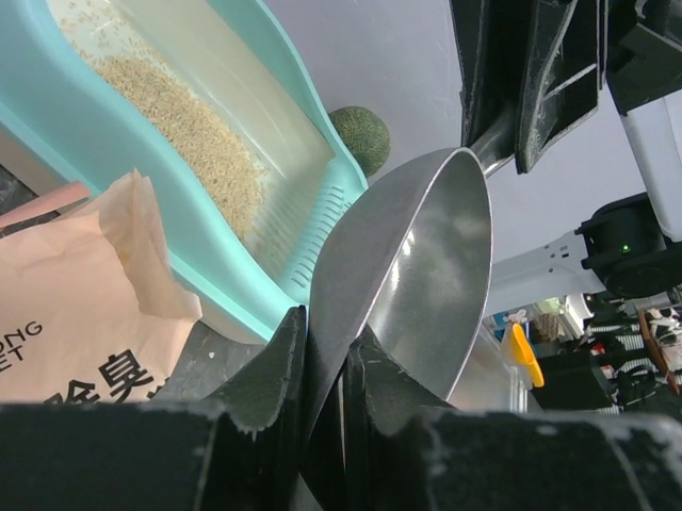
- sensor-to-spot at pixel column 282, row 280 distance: 50 centimetres.
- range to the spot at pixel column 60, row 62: 31 centimetres.
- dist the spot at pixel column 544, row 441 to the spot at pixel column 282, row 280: 47 centimetres.
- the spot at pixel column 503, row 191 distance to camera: 86 centimetres.
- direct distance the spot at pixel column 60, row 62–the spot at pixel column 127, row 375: 23 centimetres.
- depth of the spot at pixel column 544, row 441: 3 centimetres.
